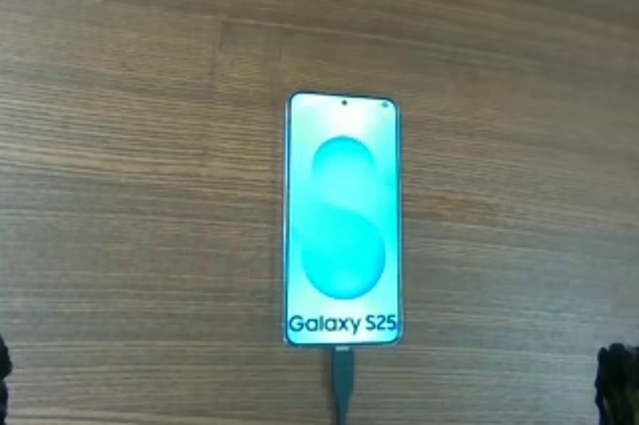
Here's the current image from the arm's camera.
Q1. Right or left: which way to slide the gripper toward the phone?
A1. Right

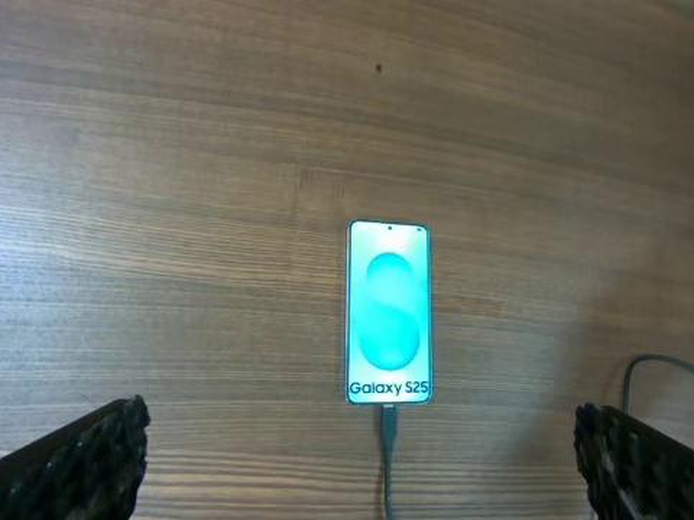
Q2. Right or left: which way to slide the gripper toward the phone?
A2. Right

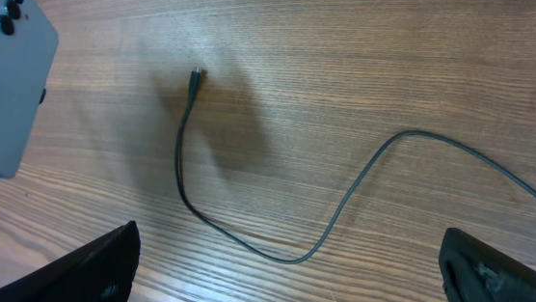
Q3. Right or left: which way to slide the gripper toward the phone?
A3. Left

